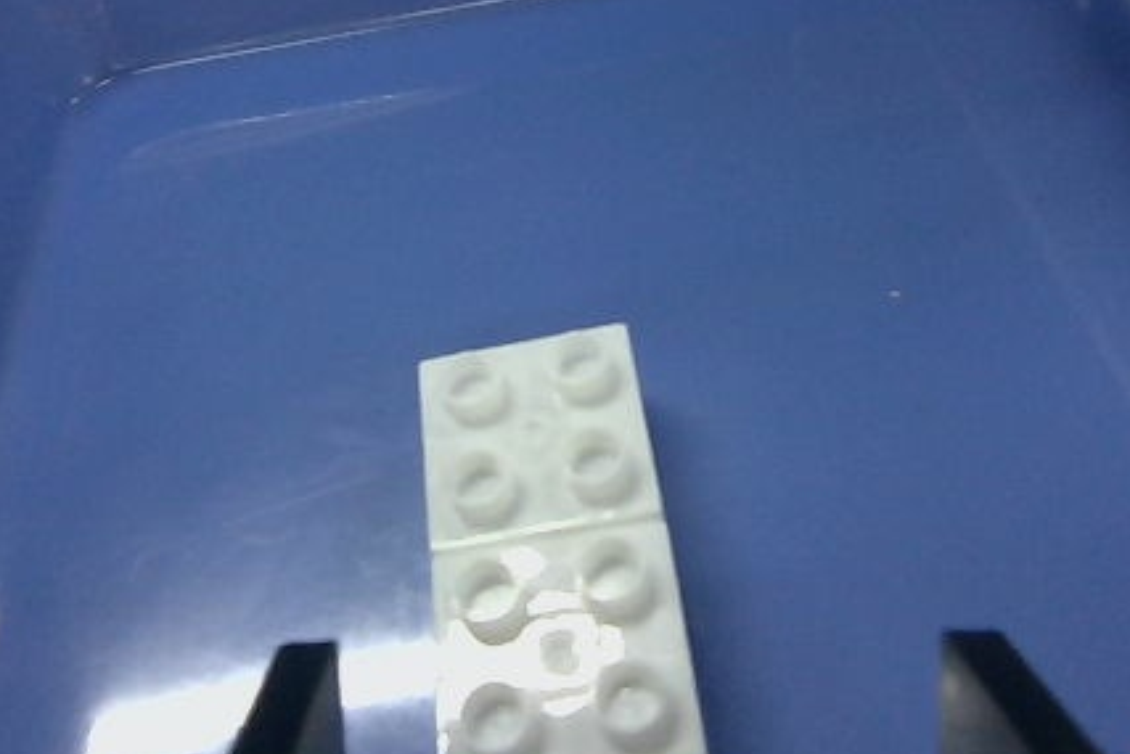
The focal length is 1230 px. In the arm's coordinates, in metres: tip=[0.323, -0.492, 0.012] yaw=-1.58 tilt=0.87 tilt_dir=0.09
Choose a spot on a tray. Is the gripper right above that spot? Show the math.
Tray: pixel (938, 85)
Going straight down, the gripper lands at: (635, 686)
Offset right in the image ~ 0.065 m
Offset up in the image ~ 0.114 m
Image right, in the arm's axes = (cos(yaw), sin(yaw)) = (cos(-1.58), sin(-1.58)) = (-0.009, -1.000)
Image up, in the arm's axes = (-sin(yaw), cos(yaw)) = (1.000, -0.009)
Move = offset right * image right + offset up * image up = 0.065 * (-0.009, -1.000) + 0.114 * (1.000, -0.009) = (0.113, -0.066) m
Target = tip + move = (0.323, -0.492) + (0.113, -0.066) = (0.436, -0.558) m
Distance to move = sqrt(0.113**2 + (-0.066)**2) = 0.131 m
Lined up (within 0.02 m)? 0.131 >= 0.02, so no
